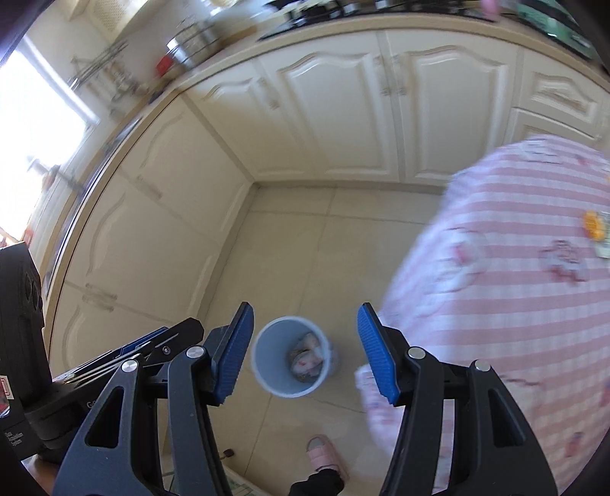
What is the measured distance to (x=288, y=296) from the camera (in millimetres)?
986

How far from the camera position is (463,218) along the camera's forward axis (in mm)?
181

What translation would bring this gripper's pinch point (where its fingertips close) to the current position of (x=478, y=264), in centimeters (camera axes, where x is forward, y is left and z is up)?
(2.6, -14.2, 2.2)

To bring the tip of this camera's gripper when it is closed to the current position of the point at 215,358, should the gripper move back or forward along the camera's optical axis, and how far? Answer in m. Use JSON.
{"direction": "back", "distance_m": 0.053}

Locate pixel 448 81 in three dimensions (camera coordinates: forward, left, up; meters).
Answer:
(0.439, -0.402, 0.468)

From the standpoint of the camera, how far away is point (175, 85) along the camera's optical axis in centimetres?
73.8

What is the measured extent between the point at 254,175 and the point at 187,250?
556mm

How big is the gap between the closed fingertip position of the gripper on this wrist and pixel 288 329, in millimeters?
652

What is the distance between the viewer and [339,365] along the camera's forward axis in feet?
2.569

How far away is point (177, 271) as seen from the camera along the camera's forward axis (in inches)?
34.96

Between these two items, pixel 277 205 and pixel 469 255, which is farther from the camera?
pixel 277 205

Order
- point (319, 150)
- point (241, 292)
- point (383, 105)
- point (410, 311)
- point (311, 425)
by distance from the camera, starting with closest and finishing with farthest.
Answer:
1. point (410, 311)
2. point (383, 105)
3. point (311, 425)
4. point (319, 150)
5. point (241, 292)

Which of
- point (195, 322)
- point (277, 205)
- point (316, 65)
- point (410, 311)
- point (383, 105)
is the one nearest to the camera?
point (195, 322)

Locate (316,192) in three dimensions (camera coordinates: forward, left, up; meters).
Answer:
(1.182, -0.055, 0.286)

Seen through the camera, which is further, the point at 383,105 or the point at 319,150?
the point at 319,150

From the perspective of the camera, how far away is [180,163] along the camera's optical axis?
81.9 cm

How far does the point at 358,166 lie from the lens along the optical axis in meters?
0.929

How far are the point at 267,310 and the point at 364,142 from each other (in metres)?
0.797

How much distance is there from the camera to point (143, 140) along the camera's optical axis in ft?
2.082

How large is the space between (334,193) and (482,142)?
735mm

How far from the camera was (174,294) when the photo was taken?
0.880 meters

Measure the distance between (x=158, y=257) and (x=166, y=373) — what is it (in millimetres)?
894

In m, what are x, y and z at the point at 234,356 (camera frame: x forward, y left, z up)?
(0.087, 0.030, -0.045)

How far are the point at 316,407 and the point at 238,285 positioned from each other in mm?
673

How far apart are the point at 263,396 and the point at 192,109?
1254mm

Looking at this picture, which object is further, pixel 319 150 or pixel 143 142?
pixel 319 150

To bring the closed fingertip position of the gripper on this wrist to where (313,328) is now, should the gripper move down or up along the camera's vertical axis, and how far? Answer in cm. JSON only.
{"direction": "down", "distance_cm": 18.9}
